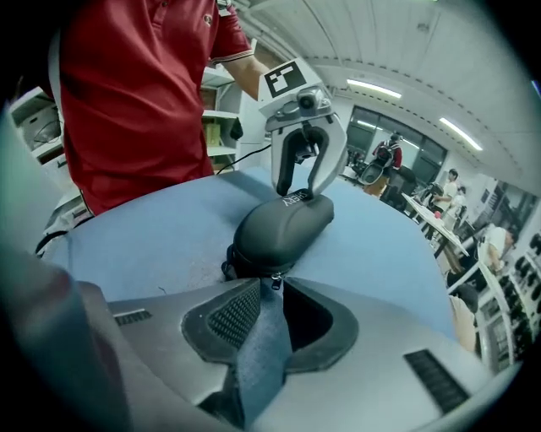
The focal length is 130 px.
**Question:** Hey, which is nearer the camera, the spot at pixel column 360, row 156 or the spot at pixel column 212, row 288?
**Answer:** The spot at pixel column 212, row 288.

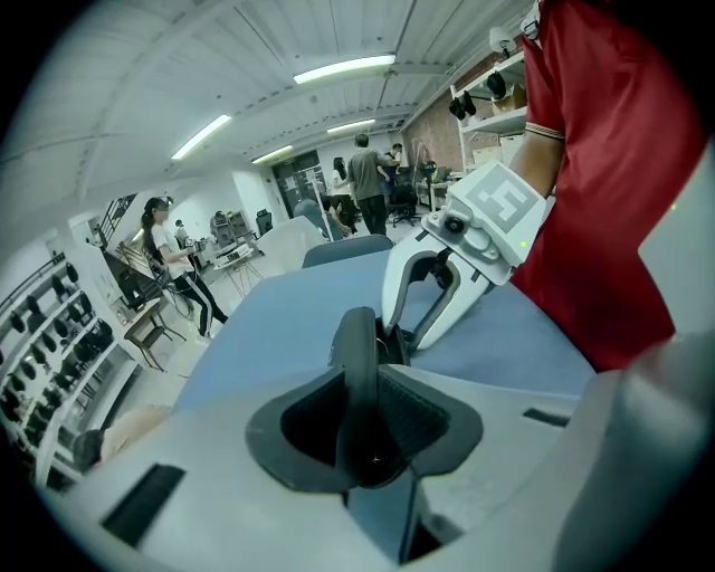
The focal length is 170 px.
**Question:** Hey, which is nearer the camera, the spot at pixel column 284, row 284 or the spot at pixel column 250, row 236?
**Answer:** The spot at pixel column 284, row 284.

